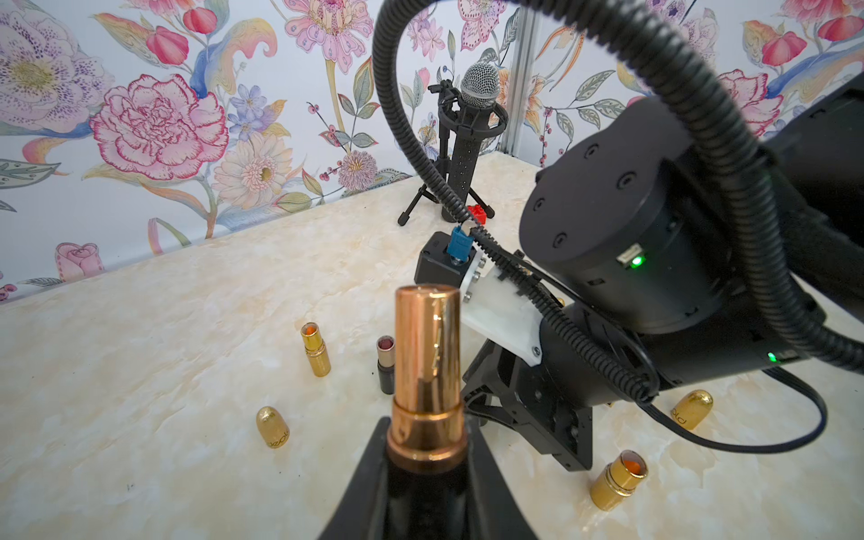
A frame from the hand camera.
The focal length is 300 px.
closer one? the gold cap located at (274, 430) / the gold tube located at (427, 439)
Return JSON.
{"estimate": "gold tube"}
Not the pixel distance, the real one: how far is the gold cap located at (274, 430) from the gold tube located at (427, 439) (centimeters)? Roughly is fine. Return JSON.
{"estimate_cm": 24}
